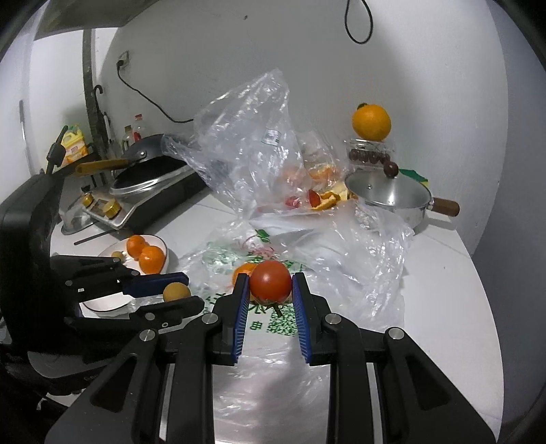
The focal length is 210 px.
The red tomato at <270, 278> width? 24 mm.
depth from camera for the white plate 235 mm.
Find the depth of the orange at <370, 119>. 388 mm.
